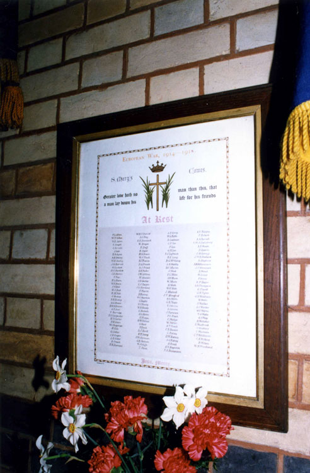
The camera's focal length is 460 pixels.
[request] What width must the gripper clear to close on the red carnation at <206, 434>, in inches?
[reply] Measured across, the red carnation at <206, 434> comes to 2.9 inches.
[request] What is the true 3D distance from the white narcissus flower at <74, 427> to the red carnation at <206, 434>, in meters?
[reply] The distance of the white narcissus flower at <74, 427> from the red carnation at <206, 434> is about 0.230 meters.
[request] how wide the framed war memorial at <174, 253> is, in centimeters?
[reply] The breadth of the framed war memorial at <174, 253> is about 44.4 centimeters.
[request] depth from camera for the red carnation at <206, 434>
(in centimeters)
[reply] The depth of the red carnation at <206, 434> is 70.8 centimeters.
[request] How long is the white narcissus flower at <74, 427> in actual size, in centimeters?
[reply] At its longest, the white narcissus flower at <74, 427> measures roughly 7.7 centimeters.
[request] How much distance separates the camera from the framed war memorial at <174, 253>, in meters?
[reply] Looking through the camera, the framed war memorial at <174, 253> is about 0.877 meters away.
